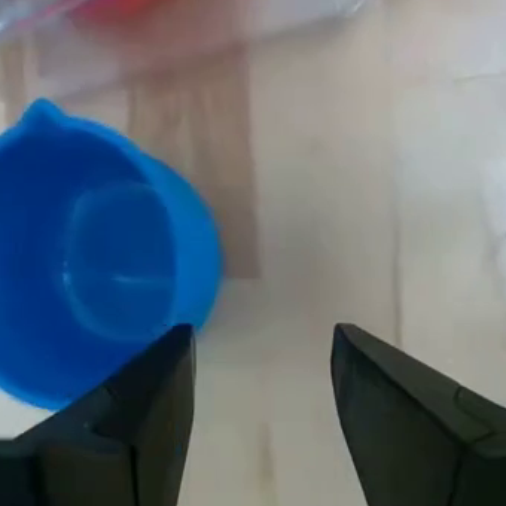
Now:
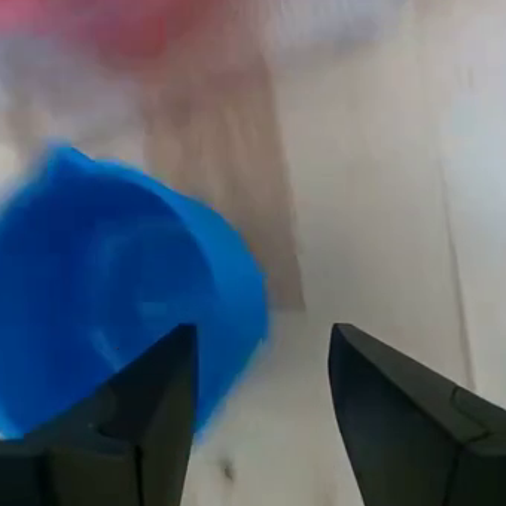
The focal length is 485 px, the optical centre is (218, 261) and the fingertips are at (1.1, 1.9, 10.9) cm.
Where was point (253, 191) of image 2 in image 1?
[220, 161]
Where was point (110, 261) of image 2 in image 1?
[83, 215]
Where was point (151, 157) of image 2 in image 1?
[128, 121]
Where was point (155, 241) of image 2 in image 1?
[125, 204]
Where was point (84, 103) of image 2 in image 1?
[70, 65]
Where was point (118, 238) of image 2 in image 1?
[91, 197]
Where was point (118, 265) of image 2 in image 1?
[89, 219]
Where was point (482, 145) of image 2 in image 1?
[430, 137]
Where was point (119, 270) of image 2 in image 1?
[90, 224]
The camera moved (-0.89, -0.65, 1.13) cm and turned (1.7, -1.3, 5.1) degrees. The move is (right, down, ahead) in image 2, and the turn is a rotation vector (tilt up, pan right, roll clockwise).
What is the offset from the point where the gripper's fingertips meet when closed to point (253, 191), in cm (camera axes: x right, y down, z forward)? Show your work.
Same point in image 1: (220, 161)
Lens distortion: small
With the camera's turn undone = (220, 161) rotated by (-1.7, 1.3, -5.1) degrees = (223, 176)
Shift in x = 223 - 253 = -30 px
Pixels from centre = 223 - 218 = 5 px
Depth = (focal length * move right - pixels from centre * move ahead) / shift = (485 * (-0.89) - 5 * 1.13) / (-30) = (-431.65 - 5.65) / (-30) = -437.3 / (-30) = 14.6 cm
Right of the camera = (x - centre x) * depth / focal length = (253 - 218) * 14.6 / 485 = 1.1 cm
Down from the camera = (y - centre y) * depth / focal length = (191 - 261) * 14.6 / 485 = -2.1 cm
Offset = (right, down, depth) - fingertips = (1.1, -2.1, 14.6) - (1.1, 1.9, 10.9) = (0.0, -4.0, 3.7) cm
Between the fingers? no
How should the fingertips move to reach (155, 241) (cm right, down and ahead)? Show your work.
Same point in image 1: (125, 204)
Lens distortion: small
With the camera's turn undone = (125, 204) rotated by (-1.7, 1.3, -5.1) degrees = (133, 227)
Shift in x = 133 - 155 = -22 px
Pixels from centre = 133 - 218 = -85 px
Depth = (focal length * move right - pixels from centre * move ahead) / shift = (485 * (-0.89) - (-85) * 1.13) / (-22) = (-431.65 - (-96.05)) / (-22) = -335.6 / (-22) = 15.3 cm
Right of the camera = (x - centre x) * depth / focal length = (155 - 218) * 15.3 / 485 = -2.0 cm
Down from the camera = (y - centre y) * depth / focal length = (241 - 261) * 15.3 / 485 = -0.6 cm
Offset = (right, down, depth) - fingertips = (-2.0, -0.6, 15.3) - (1.1, 1.9, 10.9) = (-3.1, -2.5, 4.4) cm
Between the fingers? no
